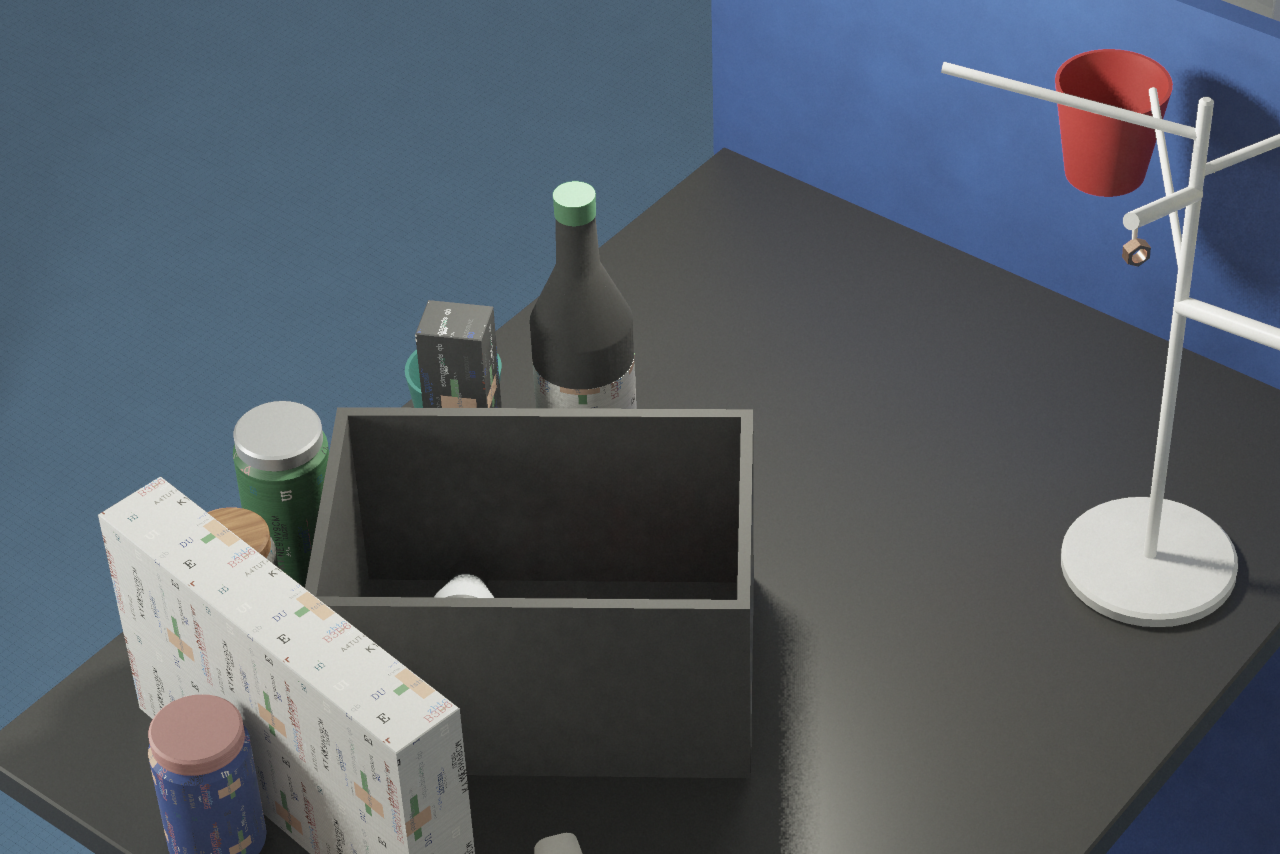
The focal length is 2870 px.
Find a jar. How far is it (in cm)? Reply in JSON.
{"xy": [206, 778], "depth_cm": 190.1}
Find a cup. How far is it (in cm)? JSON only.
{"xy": [1103, 140], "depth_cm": 210.0}
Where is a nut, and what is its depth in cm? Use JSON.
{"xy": [1139, 256], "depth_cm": 186.9}
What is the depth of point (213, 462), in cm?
349.8
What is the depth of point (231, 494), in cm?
345.5
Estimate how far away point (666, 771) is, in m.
2.02
